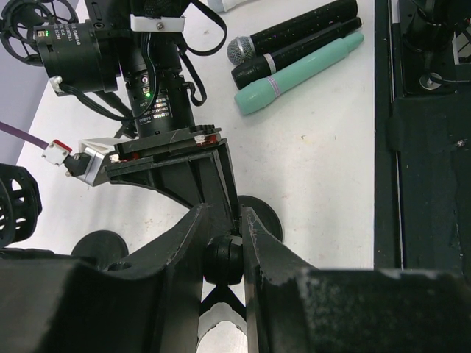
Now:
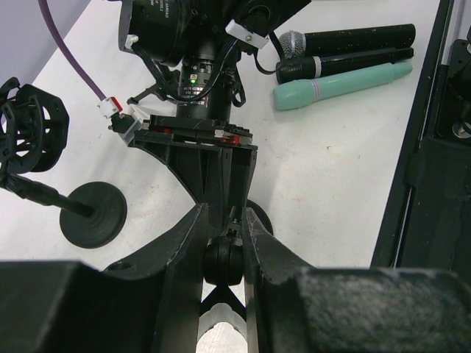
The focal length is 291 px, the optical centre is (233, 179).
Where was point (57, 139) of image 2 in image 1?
[30, 205]
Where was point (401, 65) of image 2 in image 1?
[352, 36]
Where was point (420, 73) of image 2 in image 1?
[374, 38]
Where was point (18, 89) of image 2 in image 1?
out of view
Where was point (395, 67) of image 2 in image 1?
[346, 40]
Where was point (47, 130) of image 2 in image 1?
[22, 199]
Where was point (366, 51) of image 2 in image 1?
[314, 34]
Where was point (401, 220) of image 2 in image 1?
[394, 188]
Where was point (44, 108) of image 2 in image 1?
[13, 181]
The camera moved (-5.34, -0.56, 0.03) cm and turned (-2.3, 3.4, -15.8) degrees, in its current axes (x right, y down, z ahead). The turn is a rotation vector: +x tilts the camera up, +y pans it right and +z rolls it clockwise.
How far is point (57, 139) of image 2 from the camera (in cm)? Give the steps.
Match in image 1: (30, 205)
Lens distortion: small
Without the rotation = (30, 205) rotated by (2.3, -3.4, 15.8) degrees = (5, 133)
Parallax in x = 5 - 57 = -52 px
Pixels from centre = 5 - 233 = -228 px
Depth = (focal length * move right - pixels from centre * move ahead) / parallax = (291 * (-5.34) - (-228) * 0.03) / (-52) = (-1553.94 - (-6.84)) / (-52) = -1547.1 / (-52) = 29.8 cm
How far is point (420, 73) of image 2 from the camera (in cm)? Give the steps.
Match in image 1: (374, 38)
Lens distortion: small
Without the rotation = (374, 38) rotated by (2.3, -3.4, 15.8) degrees = (389, 69)
Parallax in x = 389 - 420 = -31 px
Pixels from centre = 389 - 233 = 156 px
Depth = (focal length * move right - pixels from centre * move ahead) / parallax = (291 * (-5.34) - 156 * 0.03) / (-31) = (-1553.94 - 4.68) / (-31) = -1558.62 / (-31) = 50.3 cm
